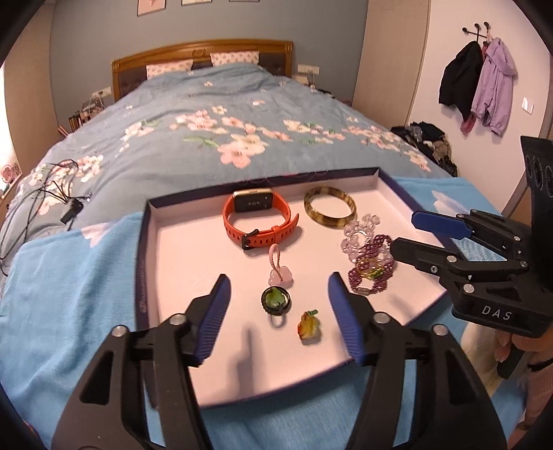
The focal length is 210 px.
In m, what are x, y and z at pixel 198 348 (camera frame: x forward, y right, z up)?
(0.063, -0.029, -0.045)

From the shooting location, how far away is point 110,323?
11.8 centimetres

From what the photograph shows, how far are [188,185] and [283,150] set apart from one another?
23.4 centimetres

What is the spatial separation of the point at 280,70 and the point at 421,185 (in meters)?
2.001

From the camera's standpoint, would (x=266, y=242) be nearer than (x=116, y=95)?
Yes

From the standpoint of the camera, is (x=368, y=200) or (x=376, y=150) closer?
(x=368, y=200)

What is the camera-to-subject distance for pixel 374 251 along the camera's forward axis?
188 mm

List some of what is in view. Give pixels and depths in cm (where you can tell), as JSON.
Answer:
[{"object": "tray", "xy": [179, 242], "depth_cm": 18.9}, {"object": "green ring", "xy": [276, 300]}]

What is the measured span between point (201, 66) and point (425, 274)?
210.6 centimetres

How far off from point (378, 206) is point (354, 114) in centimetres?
90.9

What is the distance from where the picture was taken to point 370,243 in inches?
7.59

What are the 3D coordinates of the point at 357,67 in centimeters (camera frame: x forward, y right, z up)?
(190.5, 93.8, 185.2)

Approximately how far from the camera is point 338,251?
0.654ft

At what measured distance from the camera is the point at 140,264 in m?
0.138

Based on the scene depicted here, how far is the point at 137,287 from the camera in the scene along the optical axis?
0.122 metres

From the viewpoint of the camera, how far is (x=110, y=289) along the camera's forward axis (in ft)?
0.457

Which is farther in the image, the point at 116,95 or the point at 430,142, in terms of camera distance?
the point at 116,95

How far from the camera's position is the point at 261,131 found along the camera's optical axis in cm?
58.3
